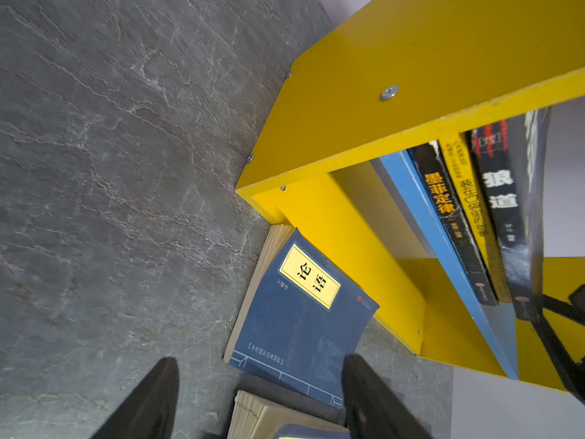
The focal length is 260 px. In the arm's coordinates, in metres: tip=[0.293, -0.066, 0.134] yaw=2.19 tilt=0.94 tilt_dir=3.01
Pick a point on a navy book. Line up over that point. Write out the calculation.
Navy book: pixel (301, 318)
Where the gripper would land: (138, 324)
Error right in the picture ≈ 0.160 m
Error up in the picture ≈ -0.011 m, ignoring height (the point only appears above the landing spot because of the viewpoint)
Picture right, in the arm's axes = (cos(yaw), sin(yaw)) = (cos(2.19), sin(2.19)) = (-0.580, 0.814)
Picture up, in the arm's axes = (-sin(yaw), cos(yaw)) = (-0.814, -0.580)
Move = error right × picture right + error up × picture up = 0.160 × (-0.580, 0.814) + (-0.011) × (-0.814, -0.580) = (-0.084, 0.137) m
Goal = tip + move = (0.293, -0.066) + (-0.084, 0.137) = (0.209, 0.071) m
Length of the move = √((-0.084)² + 0.137²) = 0.161 m
Lined up to begin with (within 0.02 m)? 0.161 ≥ 0.02, so no
